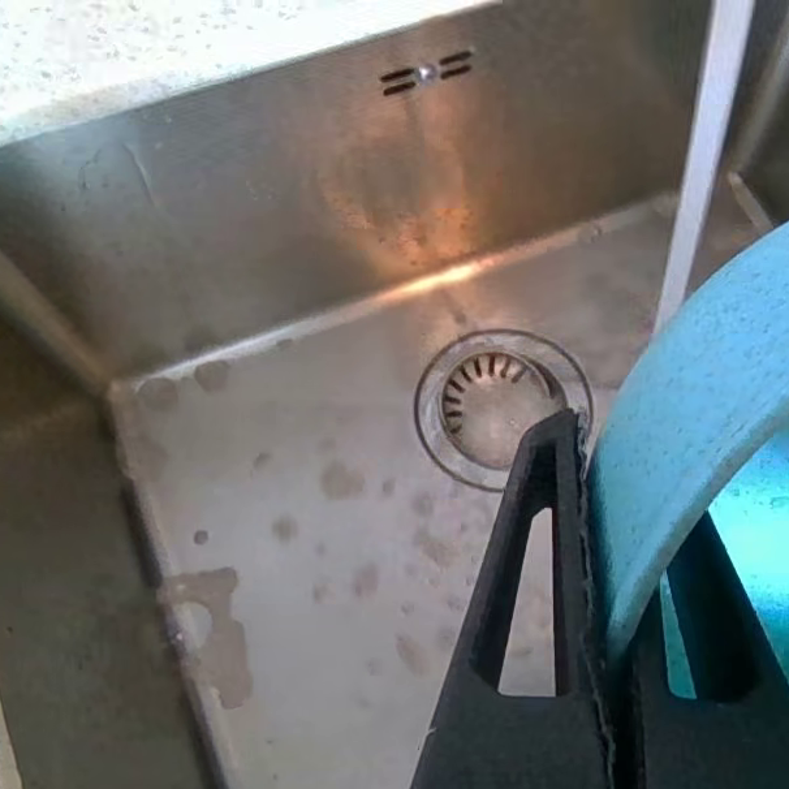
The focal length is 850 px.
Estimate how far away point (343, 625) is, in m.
0.502
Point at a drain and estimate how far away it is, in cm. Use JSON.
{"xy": [505, 379], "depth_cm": 56.6}
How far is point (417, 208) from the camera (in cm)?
50.9
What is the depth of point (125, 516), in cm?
48.5
